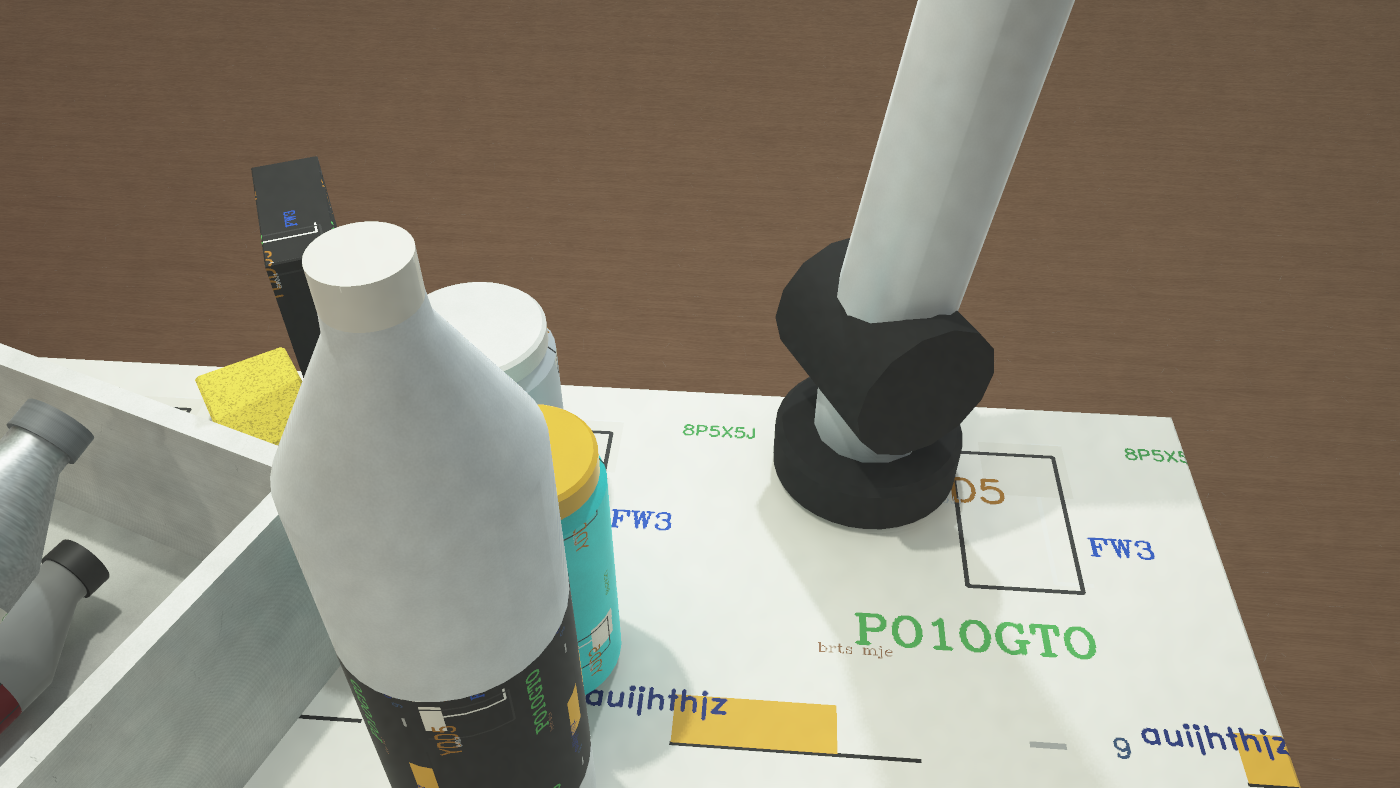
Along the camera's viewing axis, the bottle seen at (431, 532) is 31 cm out.
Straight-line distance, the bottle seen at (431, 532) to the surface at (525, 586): 5 cm.
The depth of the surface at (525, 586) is 35 cm.
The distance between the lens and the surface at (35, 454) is 44 cm.
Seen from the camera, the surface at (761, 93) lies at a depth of 228 cm.
